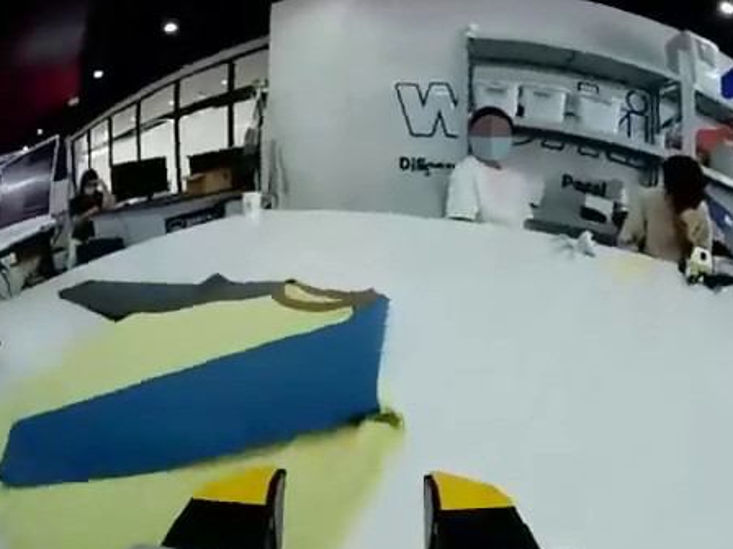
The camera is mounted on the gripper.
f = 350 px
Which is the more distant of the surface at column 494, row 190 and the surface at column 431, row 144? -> the surface at column 431, row 144
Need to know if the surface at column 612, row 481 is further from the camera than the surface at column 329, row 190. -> no
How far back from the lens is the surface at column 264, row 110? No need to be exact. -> 2.9 m
